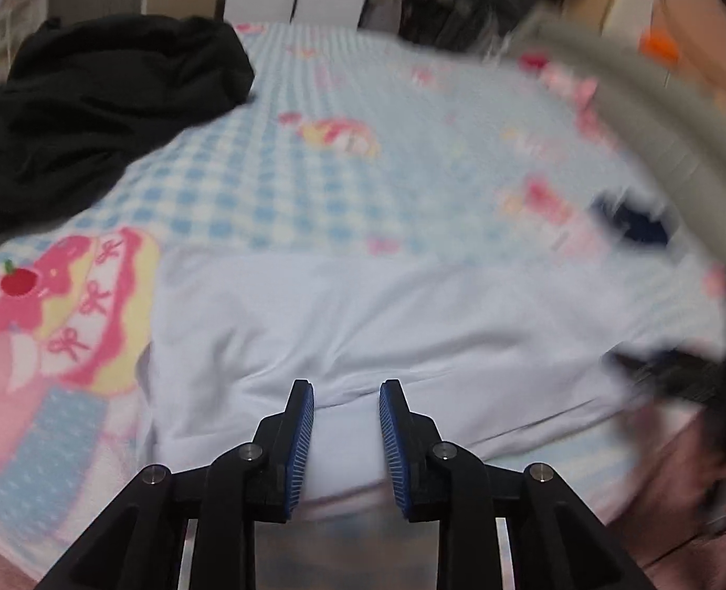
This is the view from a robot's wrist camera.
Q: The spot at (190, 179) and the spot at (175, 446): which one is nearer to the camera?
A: the spot at (175, 446)
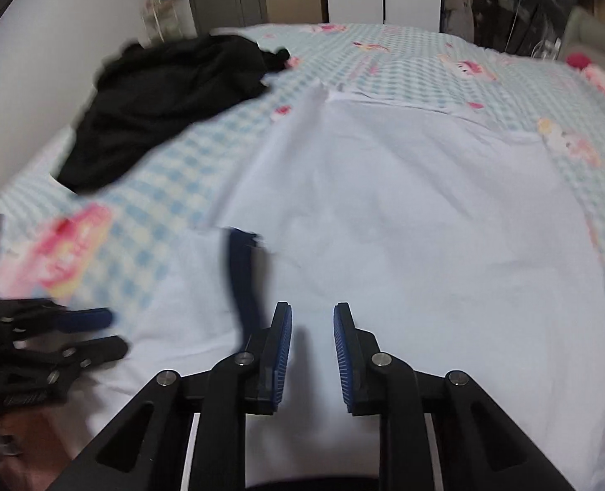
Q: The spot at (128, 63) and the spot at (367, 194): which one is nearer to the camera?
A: the spot at (367, 194)
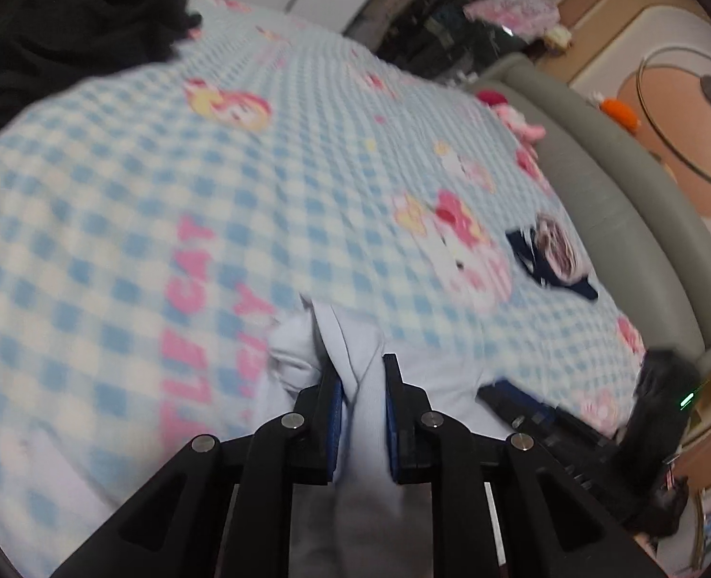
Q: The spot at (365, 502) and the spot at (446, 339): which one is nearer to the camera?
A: the spot at (365, 502)
